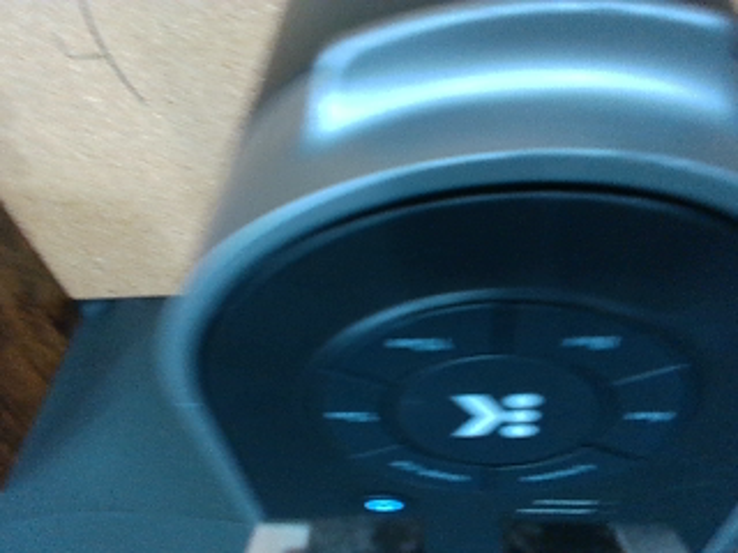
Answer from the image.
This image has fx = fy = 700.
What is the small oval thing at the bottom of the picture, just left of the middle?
It is a small glowing blue light.

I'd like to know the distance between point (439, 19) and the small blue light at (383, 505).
around 111 mm

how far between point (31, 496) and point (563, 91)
around 532 mm

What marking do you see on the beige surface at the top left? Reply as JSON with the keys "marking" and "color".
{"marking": "thin curved line with a short branch", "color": "dark grey"}

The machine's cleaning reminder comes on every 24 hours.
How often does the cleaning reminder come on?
Every 24 hours

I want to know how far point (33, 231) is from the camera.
around 560 mm

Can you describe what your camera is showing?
A blurry close-up shows a dark, rounded appliance with a ring of labelled buttons around a white logo, next to a beige surface and a bit of brown wood-like surface.

